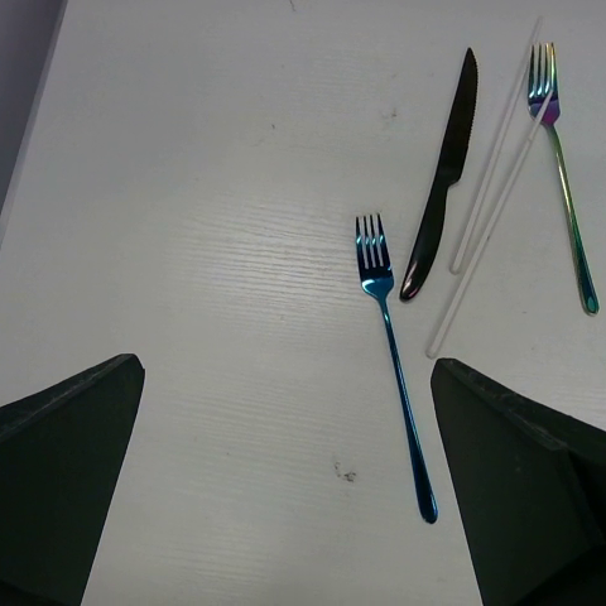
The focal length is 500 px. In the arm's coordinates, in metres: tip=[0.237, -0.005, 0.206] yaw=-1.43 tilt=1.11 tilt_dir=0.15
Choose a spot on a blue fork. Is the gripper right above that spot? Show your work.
Blue fork: pixel (398, 366)
Going straight down, the gripper lands at: (302, 400)
Error right in the picture ~ 0.067 m
Error up in the picture ~ 0.023 m
Picture right, in the arm's axes = (cos(yaw), sin(yaw)) = (cos(-1.43), sin(-1.43)) = (0.140, -0.990)
Picture up, in the arm's axes = (-sin(yaw), cos(yaw)) = (0.990, 0.140)
Move = error right * picture right + error up * picture up = 0.067 * (0.140, -0.990) + 0.023 * (0.990, 0.140) = (0.032, -0.063) m
Goal = tip + move = (0.237, -0.005) + (0.032, -0.063) = (0.269, -0.068) m
Length of the move = sqrt(0.032**2 + (-0.063)**2) = 0.071 m
Lined up (within 0.02 m)? 0.071 >= 0.02, so no
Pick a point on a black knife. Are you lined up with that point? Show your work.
Black knife: pixel (442, 177)
Going straight down, the gripper lands at: (302, 400)
Error right in the picture ~ 0.104 m
Error up in the picture ~ 0.164 m
Picture right, in the arm's axes = (cos(yaw), sin(yaw)) = (cos(-1.43), sin(-1.43)) = (0.140, -0.990)
Picture up, in the arm's axes = (-sin(yaw), cos(yaw)) = (0.990, 0.140)
Move = error right * picture right + error up * picture up = 0.104 * (0.140, -0.990) + 0.164 * (0.990, 0.140) = (0.177, -0.080) m
Goal = tip + move = (0.237, -0.005) + (0.177, -0.080) = (0.414, -0.085) m
Length of the move = sqrt(0.177**2 + (-0.080)**2) = 0.194 m
Lined up (within 0.02 m)? 0.194 >= 0.02, so no
